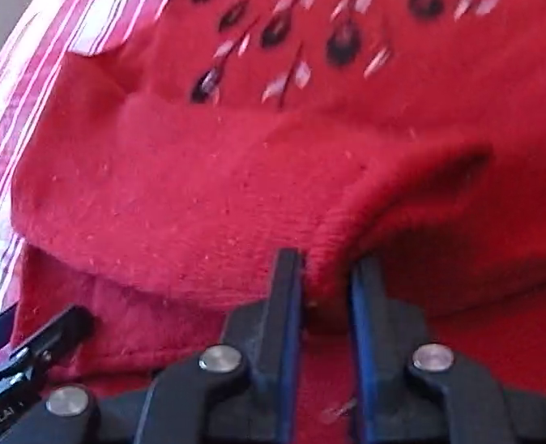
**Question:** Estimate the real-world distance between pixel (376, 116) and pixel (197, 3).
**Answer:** 21.1 centimeters

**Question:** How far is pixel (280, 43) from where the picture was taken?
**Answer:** 27.9 centimeters

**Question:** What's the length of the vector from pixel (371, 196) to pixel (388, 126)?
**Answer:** 9.1 centimeters

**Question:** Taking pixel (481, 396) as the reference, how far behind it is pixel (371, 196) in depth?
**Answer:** 5.7 centimeters

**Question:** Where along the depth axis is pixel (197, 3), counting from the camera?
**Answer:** 35.2 centimeters

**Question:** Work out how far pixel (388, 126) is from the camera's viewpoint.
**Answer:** 20.7 centimeters

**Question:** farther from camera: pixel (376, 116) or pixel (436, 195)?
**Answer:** pixel (376, 116)

